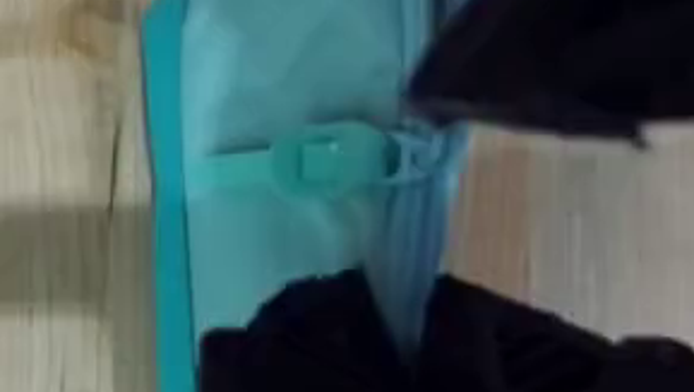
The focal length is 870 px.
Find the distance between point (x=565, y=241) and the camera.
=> roughly 30.4 cm
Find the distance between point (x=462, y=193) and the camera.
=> roughly 29.8 cm
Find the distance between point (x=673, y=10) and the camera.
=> roughly 10.0 cm
